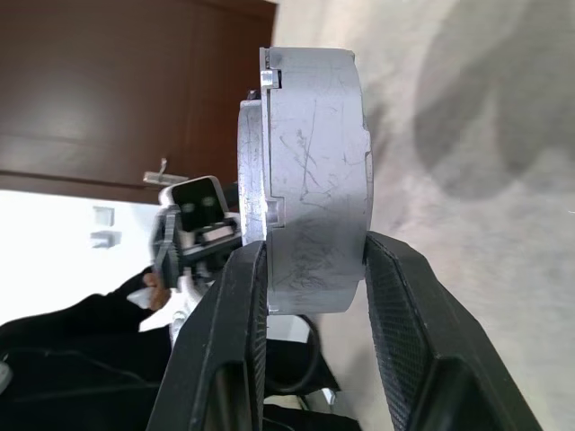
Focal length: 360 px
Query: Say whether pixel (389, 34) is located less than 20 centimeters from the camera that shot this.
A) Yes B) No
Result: B)
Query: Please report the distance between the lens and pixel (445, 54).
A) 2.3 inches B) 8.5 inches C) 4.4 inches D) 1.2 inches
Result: B)
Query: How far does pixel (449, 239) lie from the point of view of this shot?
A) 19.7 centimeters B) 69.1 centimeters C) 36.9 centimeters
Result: A)
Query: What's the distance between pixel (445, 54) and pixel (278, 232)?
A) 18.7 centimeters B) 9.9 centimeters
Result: A)
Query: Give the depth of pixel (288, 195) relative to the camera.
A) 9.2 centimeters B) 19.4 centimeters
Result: A)
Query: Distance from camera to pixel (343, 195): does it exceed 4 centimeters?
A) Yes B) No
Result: A)
